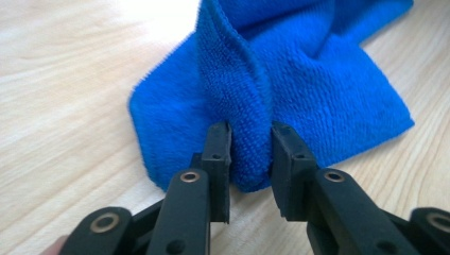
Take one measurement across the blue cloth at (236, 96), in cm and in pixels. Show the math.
Actual span ≈ 13.8 cm
Opposite edges: (132, 96), (398, 96)
Apparent span = 398 - 132 = 266 px
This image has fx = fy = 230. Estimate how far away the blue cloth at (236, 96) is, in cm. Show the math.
Depth = focal length · actual span / apparent span = 230 · 13.8 / 266 = 11.9 cm
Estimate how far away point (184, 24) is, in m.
0.175
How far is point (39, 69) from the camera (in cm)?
14.8
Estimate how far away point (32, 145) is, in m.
0.121
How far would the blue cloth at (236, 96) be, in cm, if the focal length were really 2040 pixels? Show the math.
Depth = focal length · actual span / apparent span = 2040 · 13.8 / 266 = 105.8 cm
